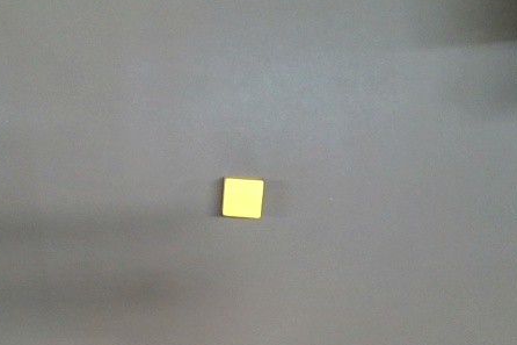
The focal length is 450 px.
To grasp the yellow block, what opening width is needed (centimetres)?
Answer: 5.1 cm
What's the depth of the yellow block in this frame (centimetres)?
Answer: 58.1 cm
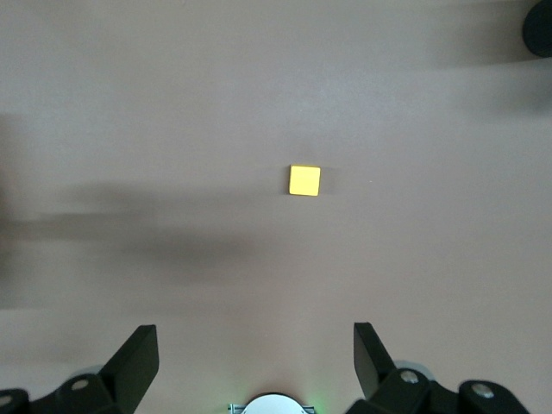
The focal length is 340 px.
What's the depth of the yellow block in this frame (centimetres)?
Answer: 57.8 cm
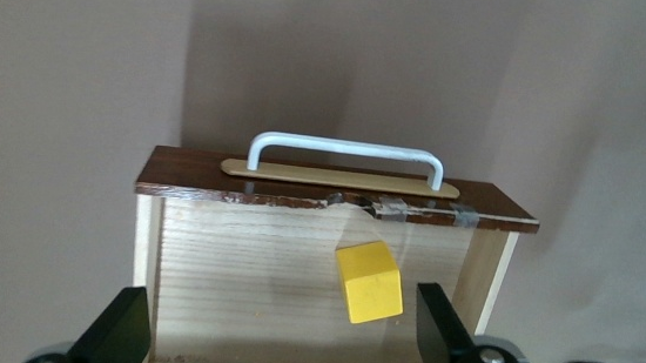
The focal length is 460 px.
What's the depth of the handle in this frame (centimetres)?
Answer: 35.9 cm
